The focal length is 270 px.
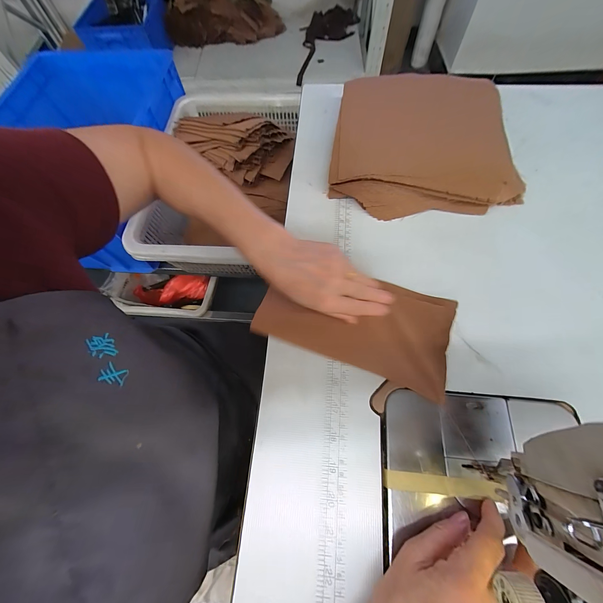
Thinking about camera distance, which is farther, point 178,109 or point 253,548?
point 178,109

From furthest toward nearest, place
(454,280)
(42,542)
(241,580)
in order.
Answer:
(454,280)
(241,580)
(42,542)

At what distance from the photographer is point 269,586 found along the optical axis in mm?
215

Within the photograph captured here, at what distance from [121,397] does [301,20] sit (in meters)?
2.33

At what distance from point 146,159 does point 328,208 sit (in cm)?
22.1

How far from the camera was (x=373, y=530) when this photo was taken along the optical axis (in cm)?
22.6

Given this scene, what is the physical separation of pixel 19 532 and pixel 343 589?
0.731 feet

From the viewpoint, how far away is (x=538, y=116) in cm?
41.7

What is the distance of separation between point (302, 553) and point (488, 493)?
0.547 ft

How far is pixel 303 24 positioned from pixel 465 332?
2.22 metres

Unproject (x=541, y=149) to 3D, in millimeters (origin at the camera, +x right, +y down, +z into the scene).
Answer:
(353, -224, 391)

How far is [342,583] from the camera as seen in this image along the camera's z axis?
0.21 metres

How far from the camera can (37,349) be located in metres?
0.15

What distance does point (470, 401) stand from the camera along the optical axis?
261mm

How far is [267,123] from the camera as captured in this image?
523 millimetres

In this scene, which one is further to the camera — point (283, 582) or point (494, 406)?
point (494, 406)

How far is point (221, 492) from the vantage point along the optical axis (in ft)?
1.15

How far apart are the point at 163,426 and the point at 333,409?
151 millimetres

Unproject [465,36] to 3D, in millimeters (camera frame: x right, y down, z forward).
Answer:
(1070, -1727, 1732)

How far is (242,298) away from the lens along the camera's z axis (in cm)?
118.5

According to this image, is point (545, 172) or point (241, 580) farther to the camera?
point (545, 172)

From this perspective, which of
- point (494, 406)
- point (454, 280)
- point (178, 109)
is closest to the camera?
point (494, 406)

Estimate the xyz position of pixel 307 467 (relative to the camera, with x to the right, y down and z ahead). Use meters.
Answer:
(0.005, 0.153, 0.245)
